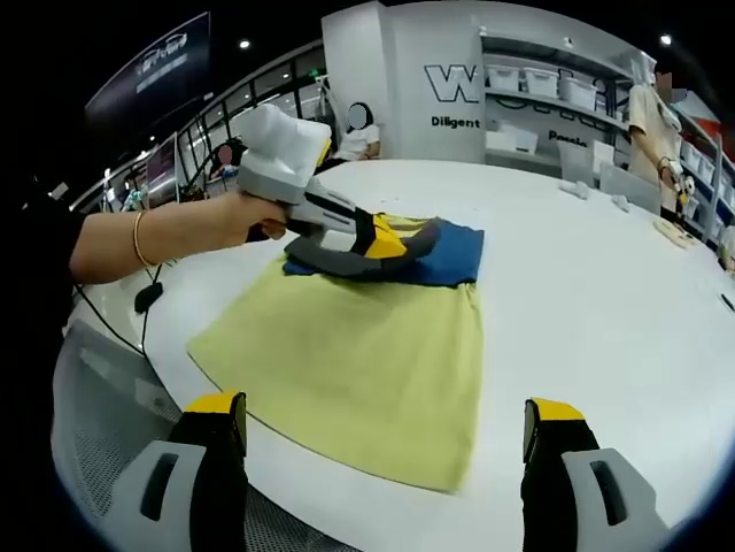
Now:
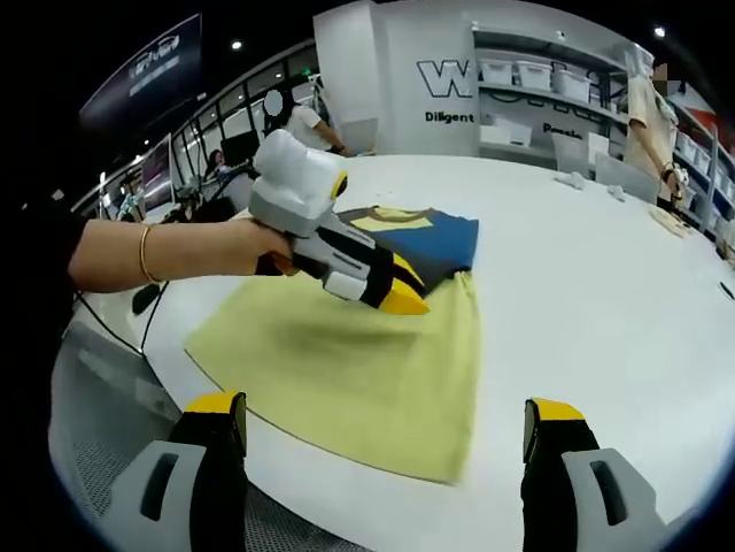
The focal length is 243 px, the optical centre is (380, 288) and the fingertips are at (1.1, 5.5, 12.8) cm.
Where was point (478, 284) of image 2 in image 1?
[482, 295]
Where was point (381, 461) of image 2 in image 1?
[382, 469]
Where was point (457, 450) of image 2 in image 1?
[458, 461]
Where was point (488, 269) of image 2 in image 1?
[492, 280]
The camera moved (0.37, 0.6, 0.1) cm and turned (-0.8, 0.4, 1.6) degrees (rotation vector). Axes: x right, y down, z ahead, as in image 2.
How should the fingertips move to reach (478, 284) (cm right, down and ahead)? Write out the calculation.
In image 1: (482, 295)
Lens distortion: small
Without the rotation = (482, 295) rotated by (0.8, -0.4, -1.6) degrees = (480, 289)
Parallax in y = 289 - 284 = 5 px, too small to triangulate
Depth by eye ≈ 28.8 cm
Right of the camera ≈ 12.2 cm
Down from the camera ≈ -0.5 cm
Offset = (right, down, depth) - fingertips = (12.2, -0.5, 28.8) - (1.1, 5.5, 12.8) = (11.1, -6.0, 16.0) cm
If I closed now, would that point be between the fingertips? no
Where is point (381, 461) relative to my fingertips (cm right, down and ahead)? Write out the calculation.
In image 1: (382, 469)
Lens distortion: too large to triangulate
Depth by eye ≈ 15.0 cm
Right of the camera ≈ 0.1 cm
Down from the camera ≈ 13.1 cm
Offset = (right, down, depth) - fingertips = (0.1, 13.1, 15.0) - (1.1, 5.5, 12.8) = (-1.0, 7.6, 2.2) cm
If I closed now, would that point be between the fingertips? no
